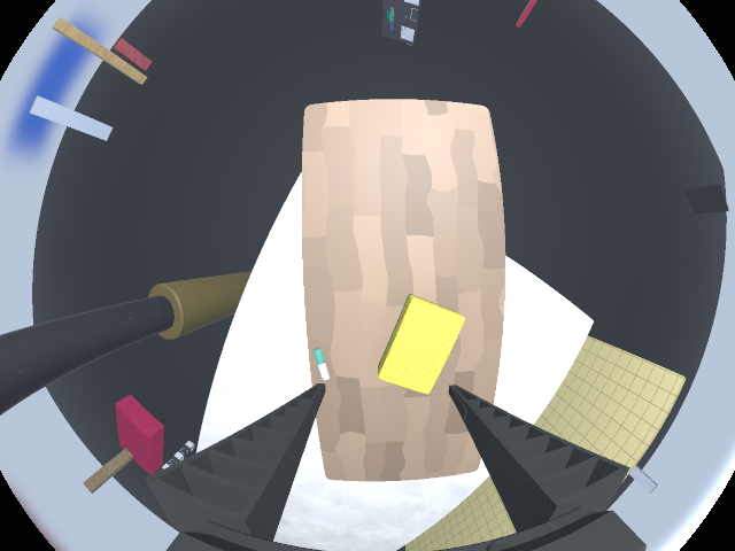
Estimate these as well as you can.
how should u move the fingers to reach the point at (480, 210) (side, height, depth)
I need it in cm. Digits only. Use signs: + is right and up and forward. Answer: [+13.0, +14.4, +17.5]
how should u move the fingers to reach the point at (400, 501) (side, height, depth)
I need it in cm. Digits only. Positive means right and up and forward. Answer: [+4.4, -35.2, +20.7]
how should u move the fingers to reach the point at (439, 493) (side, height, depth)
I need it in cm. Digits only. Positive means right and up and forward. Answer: [+11.4, -33.4, +20.5]
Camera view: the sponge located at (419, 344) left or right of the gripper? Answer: right
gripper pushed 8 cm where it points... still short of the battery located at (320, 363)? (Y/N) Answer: Y
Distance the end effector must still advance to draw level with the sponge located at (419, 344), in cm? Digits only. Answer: 15.1
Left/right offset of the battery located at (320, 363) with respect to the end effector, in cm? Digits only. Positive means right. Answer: -7.5
